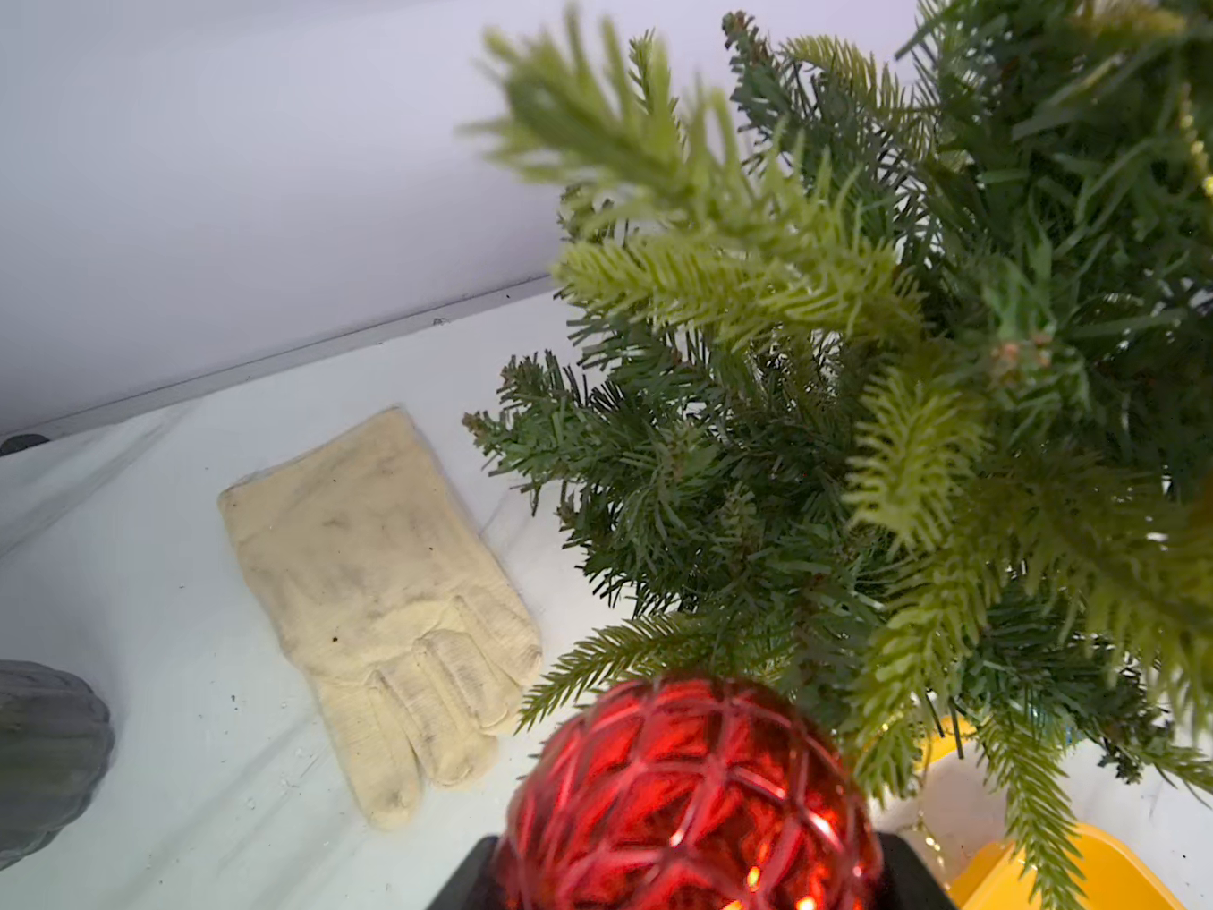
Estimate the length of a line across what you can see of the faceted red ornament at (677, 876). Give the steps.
Physical size ≈ 4.8 cm
Edge pixels: (496, 876), (881, 876)
Size in pixels = 881 − 496 = 385 px
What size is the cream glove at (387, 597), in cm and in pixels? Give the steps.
Physical size ≈ 24.6 cm
Edge pixels: (313, 451), (477, 775)
Size in pixels = √((477 − 313)² + (775 − 451)²) = 363 px
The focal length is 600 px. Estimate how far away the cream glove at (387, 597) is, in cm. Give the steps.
Distance from the camera = focal length × physical size ÷ size in pixels = 600 × 24.6 ÷ 363 = 40.7 cm
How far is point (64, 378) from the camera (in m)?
0.43
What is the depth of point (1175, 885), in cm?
38.3
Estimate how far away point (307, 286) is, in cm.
45.6
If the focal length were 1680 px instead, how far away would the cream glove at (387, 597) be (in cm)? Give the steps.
Distance from the camera = focal length × physical size ÷ size in pixels = 1680 × 24.6 ÷ 363 = 113.9 cm
